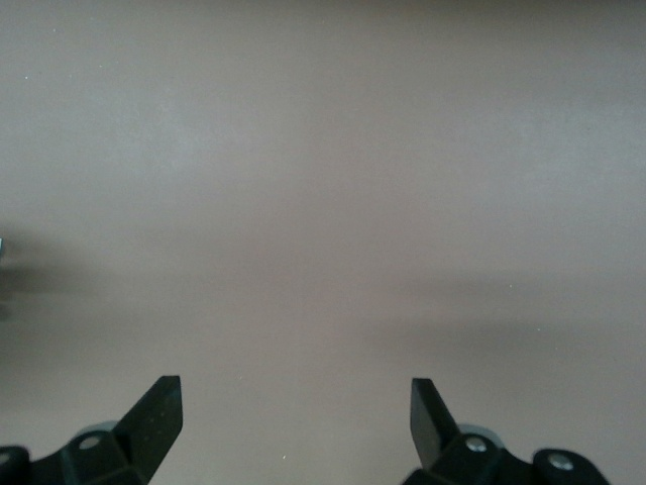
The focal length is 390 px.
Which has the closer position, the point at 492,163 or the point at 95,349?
the point at 492,163

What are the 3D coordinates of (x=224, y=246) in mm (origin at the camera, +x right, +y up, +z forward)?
(-142, -3, 552)

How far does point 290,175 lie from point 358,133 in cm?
10.9

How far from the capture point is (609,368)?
578 mm

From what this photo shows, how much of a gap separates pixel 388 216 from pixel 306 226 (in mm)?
115

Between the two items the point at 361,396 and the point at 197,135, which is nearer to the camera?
the point at 197,135

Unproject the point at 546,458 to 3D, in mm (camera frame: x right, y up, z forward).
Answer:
(56, -54, 98)

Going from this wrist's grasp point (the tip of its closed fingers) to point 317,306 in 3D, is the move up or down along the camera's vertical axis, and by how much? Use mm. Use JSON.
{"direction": "down", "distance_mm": 30}

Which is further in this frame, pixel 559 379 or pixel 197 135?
pixel 559 379

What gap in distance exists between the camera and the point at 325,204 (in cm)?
54.3

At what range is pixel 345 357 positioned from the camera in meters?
0.575

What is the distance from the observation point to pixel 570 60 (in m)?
0.517

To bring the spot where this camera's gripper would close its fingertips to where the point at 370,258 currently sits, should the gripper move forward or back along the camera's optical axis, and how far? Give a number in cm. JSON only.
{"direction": "forward", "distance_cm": 39.0}

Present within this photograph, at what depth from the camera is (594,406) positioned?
1.924 ft

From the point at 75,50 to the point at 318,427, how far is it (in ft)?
2.071

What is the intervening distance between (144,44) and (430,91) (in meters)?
0.386

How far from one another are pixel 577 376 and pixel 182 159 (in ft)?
2.155

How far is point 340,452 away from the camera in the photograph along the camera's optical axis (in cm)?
59.7

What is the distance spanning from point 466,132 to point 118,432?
20.85 inches

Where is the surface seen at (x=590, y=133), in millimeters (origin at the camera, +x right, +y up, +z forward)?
(364, 151, 531)

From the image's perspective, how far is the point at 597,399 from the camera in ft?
1.918

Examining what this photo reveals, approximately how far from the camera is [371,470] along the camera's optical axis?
23.67 inches

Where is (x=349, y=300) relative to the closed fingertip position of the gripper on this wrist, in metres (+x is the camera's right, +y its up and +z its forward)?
(0.046, -0.021, 0.399)

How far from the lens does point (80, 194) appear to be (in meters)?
0.542

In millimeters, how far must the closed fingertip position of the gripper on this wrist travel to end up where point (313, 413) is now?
467
